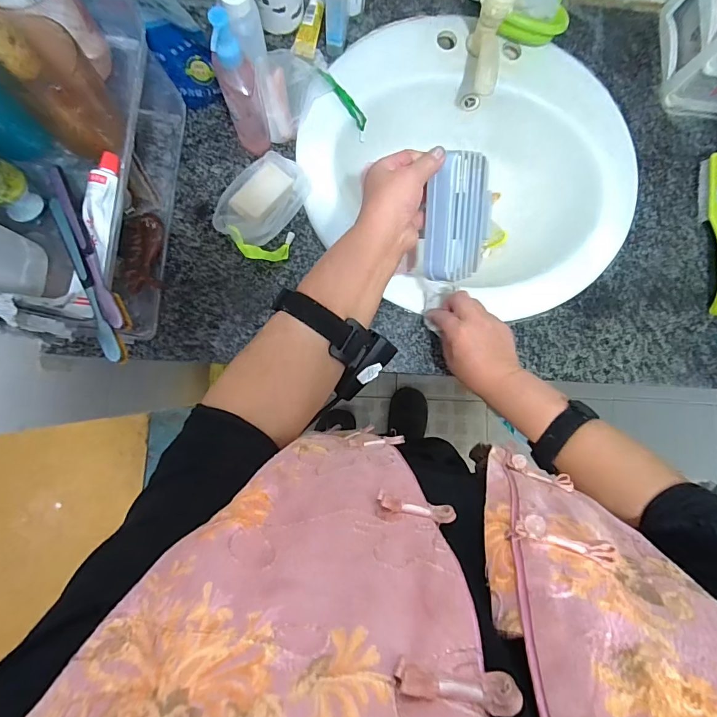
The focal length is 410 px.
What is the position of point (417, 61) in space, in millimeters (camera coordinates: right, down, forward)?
(85, -430, 578)

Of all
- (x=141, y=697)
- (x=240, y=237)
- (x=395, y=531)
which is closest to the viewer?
(x=141, y=697)

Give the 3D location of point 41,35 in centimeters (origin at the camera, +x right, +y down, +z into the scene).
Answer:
(-26.9, -27.4, 34.2)

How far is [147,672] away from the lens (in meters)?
0.137

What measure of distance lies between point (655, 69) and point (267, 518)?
2.784 ft

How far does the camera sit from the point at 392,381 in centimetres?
132.3

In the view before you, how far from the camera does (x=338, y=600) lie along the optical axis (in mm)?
164

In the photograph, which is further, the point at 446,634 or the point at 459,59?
the point at 459,59

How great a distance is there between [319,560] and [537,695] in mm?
92

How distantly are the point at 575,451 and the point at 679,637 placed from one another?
22.2 centimetres

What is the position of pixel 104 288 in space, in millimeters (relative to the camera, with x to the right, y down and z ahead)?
(-243, -68, 394)

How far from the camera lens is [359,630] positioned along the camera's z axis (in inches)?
6.02

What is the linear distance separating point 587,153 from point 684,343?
0.310 m

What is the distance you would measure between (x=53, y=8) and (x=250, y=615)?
0.506 m

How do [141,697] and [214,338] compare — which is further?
[214,338]

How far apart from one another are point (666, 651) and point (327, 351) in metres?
0.252

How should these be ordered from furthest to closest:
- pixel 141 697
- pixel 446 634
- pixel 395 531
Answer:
pixel 395 531 → pixel 446 634 → pixel 141 697

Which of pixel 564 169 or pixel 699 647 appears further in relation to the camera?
pixel 564 169

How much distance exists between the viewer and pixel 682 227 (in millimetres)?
607

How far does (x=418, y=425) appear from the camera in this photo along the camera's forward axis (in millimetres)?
1308

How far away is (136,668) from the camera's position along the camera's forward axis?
0.448 feet

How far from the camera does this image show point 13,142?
38.8cm

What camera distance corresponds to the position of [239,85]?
1.443 feet
